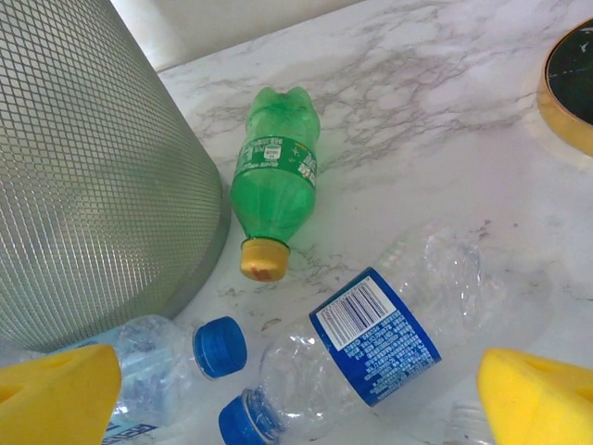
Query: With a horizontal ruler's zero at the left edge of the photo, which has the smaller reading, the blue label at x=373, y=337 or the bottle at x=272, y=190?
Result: the bottle
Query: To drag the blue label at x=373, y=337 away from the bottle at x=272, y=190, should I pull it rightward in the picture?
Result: yes
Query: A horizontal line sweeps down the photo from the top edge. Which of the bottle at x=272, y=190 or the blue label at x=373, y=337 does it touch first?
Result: the bottle
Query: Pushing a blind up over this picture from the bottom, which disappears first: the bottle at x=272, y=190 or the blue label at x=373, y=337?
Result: the blue label
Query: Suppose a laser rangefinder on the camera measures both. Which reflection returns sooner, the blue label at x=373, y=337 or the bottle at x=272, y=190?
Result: the blue label
